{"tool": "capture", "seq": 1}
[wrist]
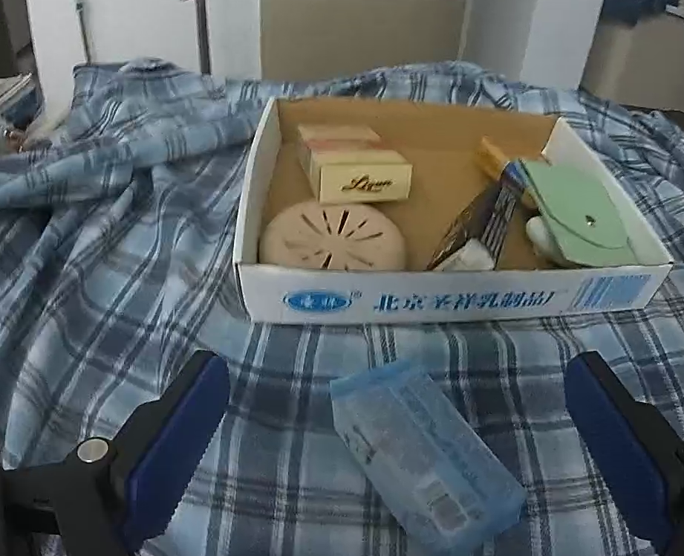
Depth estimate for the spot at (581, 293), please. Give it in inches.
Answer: 8.8 in from the camera.
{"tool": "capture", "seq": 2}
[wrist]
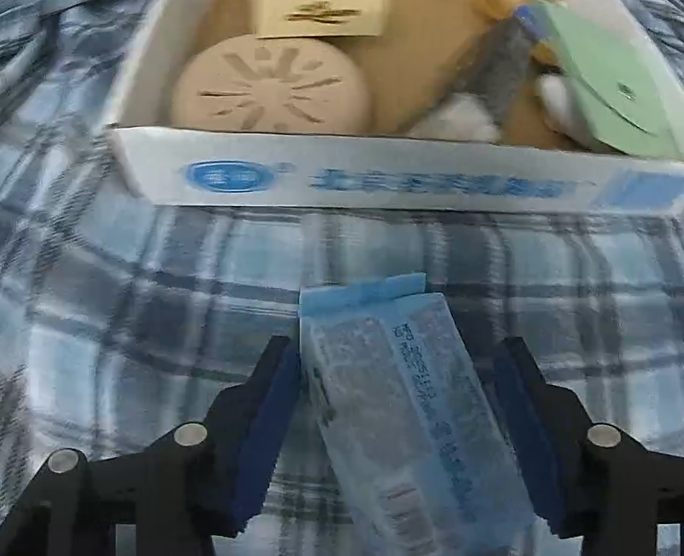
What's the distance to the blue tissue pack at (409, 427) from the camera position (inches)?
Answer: Somewhere near 4.1 in.
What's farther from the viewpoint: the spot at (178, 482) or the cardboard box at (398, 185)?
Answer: The more distant is the cardboard box at (398, 185).
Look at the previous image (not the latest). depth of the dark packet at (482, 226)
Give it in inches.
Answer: Its depth is about 8.3 in.
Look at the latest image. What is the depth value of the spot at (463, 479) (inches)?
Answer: I'd say 3.9 in.
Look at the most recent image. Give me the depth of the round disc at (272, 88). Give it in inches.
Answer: The round disc at (272, 88) sits about 6.5 in away.
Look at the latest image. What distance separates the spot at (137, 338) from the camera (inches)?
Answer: I'd say 5.3 in.
